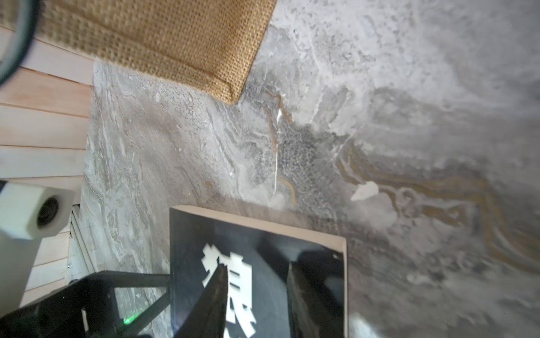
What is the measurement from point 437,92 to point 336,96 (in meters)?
0.04

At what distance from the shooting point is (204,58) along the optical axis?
0.12 m

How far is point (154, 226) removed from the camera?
0.22m

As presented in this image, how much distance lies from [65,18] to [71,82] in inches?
17.18

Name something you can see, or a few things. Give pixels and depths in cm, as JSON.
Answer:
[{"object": "canvas bag", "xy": [175, 44], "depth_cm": 10.2}]

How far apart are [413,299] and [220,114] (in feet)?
0.49

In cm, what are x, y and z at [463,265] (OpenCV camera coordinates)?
(7.7, 3.4, 7.1)

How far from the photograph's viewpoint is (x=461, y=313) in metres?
0.07

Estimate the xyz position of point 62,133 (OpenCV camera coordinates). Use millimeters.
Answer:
(-410, -65, 393)

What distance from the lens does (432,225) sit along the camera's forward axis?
76mm

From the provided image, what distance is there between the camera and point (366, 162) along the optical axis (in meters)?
0.09

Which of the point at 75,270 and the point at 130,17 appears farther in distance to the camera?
the point at 75,270

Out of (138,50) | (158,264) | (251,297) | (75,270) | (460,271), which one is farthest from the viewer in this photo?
(75,270)

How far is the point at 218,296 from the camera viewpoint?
0.242ft

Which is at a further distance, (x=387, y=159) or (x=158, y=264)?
(x=158, y=264)

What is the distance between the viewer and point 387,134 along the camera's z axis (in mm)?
84

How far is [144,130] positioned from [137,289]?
0.627ft

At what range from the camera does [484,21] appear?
0.07 metres
